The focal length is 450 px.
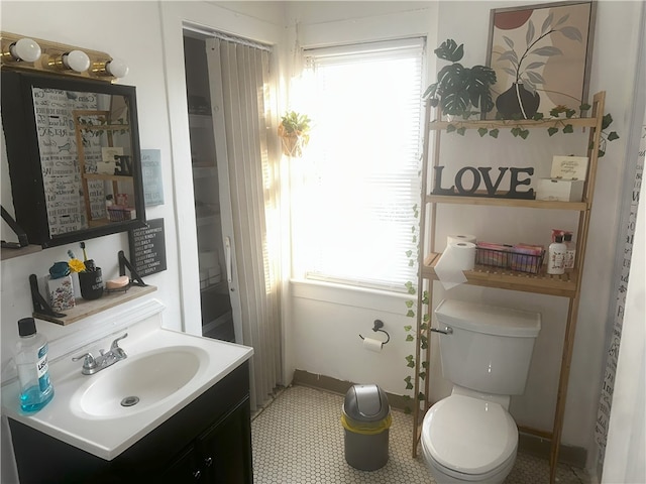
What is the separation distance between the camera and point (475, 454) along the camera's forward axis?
1763 mm

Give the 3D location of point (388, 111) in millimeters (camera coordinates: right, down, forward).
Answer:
(360, -723, 2480)

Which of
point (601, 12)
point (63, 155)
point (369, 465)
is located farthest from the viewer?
point (369, 465)

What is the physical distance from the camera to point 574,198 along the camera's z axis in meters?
1.92

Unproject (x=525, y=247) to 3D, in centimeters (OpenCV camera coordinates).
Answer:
(94, 3, 208)

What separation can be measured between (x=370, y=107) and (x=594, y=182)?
1207 mm

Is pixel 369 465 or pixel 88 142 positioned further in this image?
pixel 369 465

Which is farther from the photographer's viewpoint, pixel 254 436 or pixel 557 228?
pixel 254 436

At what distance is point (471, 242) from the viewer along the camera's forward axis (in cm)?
217

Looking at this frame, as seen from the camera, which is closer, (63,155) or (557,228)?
(63,155)

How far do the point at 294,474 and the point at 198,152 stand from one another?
1.81m

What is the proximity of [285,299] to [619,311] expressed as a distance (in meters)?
1.78

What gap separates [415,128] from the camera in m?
2.43

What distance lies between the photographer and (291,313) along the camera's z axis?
116 inches

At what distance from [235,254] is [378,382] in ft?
3.94

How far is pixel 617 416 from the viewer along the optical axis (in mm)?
867

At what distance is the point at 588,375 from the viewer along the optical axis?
7.25ft

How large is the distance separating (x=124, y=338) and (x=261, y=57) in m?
1.61

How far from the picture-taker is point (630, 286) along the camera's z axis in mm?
844

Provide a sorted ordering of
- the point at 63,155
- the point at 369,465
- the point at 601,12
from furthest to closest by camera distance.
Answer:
the point at 369,465 → the point at 601,12 → the point at 63,155

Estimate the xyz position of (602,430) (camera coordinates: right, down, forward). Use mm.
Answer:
(1306, 881, 2100)

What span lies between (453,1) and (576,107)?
766mm

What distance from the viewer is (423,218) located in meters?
2.14
